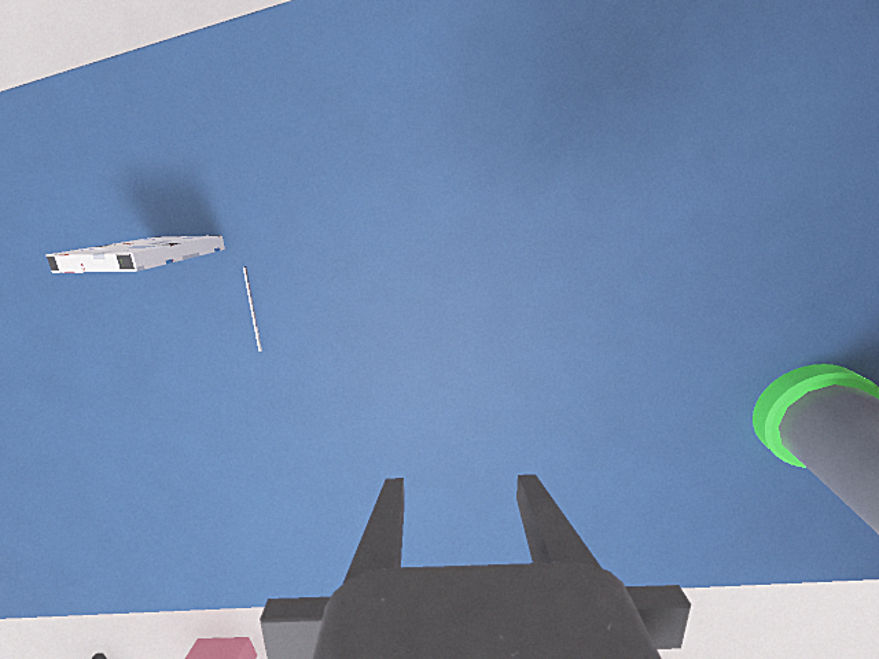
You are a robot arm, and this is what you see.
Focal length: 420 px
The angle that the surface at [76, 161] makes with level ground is 0°.
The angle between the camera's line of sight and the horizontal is 70°.
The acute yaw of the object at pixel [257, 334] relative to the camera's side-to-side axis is 88°.
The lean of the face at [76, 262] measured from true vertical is 89°.
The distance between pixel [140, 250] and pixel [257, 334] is 5 inches.
